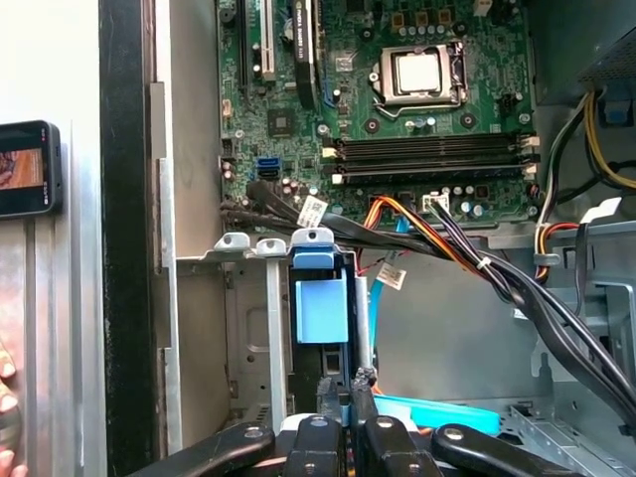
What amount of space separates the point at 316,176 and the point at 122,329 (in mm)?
194

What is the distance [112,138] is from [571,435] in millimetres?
325

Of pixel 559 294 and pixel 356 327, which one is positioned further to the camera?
pixel 559 294

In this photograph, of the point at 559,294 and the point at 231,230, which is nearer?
the point at 559,294

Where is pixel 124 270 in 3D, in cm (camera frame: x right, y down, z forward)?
(-7.4, 1.1, 15.0)

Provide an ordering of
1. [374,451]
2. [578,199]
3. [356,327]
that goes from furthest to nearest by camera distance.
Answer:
[578,199]
[356,327]
[374,451]

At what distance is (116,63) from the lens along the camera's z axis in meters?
0.15

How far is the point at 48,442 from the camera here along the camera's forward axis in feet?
1.07

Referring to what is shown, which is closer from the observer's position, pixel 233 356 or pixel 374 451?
pixel 374 451

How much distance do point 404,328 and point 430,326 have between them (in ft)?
0.07

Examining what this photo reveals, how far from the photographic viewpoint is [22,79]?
1.114 feet

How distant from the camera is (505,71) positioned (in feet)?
1.00

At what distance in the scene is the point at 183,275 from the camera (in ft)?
0.75

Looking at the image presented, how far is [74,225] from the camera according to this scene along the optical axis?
13.04 inches

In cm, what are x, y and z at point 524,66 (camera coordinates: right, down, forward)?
(16.2, -13.9, 30.7)

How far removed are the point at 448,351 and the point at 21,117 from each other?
414 millimetres

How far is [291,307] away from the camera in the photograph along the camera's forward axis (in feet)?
0.55

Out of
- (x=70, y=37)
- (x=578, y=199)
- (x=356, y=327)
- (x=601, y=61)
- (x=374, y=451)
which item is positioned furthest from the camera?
(x=70, y=37)

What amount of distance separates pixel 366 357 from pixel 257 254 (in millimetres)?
65

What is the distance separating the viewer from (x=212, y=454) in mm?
94

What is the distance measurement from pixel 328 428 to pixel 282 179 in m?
0.22

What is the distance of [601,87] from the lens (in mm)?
286

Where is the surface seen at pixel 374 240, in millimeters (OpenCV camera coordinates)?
(35, -1, 243)
